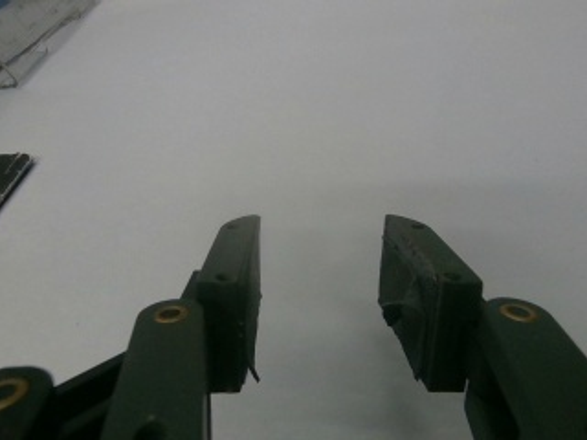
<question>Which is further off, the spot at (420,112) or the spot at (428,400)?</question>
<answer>The spot at (420,112) is further.</answer>
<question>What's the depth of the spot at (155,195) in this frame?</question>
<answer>18.5 centimeters from the camera.</answer>
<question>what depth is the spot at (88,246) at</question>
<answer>17.6 centimeters.</answer>
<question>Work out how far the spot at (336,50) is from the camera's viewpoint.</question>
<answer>21.9 centimeters or so.</answer>
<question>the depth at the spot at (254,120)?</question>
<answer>Around 20.1 centimeters.</answer>
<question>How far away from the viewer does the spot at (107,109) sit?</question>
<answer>Estimated at 24.3 centimeters.</answer>
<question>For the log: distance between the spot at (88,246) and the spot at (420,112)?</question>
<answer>Straight line: 15.9 centimeters.</answer>
